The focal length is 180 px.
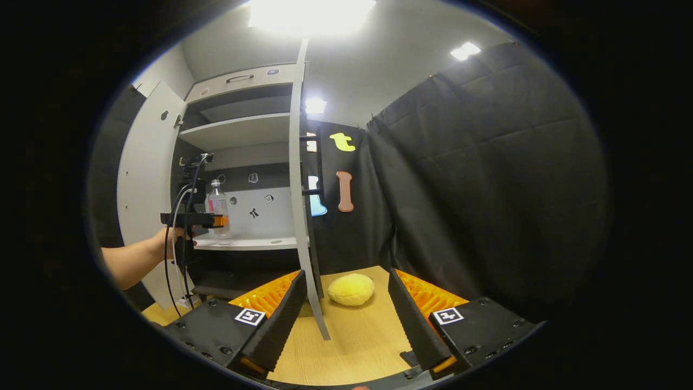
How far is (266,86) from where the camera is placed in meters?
0.433

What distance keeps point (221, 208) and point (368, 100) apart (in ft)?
5.207

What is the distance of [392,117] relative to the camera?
1122mm

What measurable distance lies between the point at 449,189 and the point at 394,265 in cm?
73.9

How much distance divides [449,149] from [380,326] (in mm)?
947

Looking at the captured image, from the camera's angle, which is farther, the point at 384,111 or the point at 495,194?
the point at 384,111

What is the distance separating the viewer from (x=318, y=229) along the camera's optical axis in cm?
102.3

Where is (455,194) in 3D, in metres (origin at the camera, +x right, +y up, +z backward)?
(0.568, 0.025, -0.786)

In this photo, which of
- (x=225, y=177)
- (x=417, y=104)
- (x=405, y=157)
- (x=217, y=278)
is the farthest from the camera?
(x=405, y=157)

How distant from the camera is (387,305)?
1.844 ft

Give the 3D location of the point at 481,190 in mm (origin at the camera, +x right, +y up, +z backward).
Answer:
(631, 45, -633)

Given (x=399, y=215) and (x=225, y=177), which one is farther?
(x=399, y=215)

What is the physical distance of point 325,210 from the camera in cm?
94.6

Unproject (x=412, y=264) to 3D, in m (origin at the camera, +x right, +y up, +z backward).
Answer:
(0.450, -0.513, -1.058)

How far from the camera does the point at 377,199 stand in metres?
1.293

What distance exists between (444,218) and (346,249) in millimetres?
662

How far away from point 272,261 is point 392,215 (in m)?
0.872

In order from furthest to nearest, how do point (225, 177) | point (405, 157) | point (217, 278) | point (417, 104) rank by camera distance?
1. point (405, 157)
2. point (417, 104)
3. point (225, 177)
4. point (217, 278)

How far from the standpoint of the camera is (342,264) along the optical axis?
1.082 metres

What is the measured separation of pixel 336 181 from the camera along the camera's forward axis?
112.7 cm

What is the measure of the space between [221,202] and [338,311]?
2.047 ft

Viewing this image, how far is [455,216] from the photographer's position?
0.806 meters

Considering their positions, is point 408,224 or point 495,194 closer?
point 495,194
